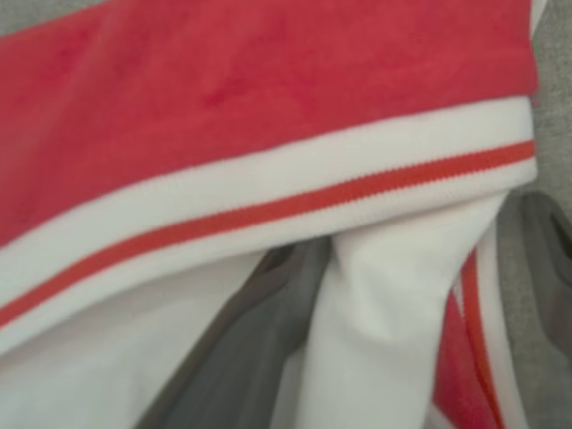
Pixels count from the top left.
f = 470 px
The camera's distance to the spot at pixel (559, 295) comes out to 0.07 m.
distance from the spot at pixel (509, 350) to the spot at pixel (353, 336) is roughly 0.03 m
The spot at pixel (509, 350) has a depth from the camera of 0.08 m.
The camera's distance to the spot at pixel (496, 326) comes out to 0.08 m.
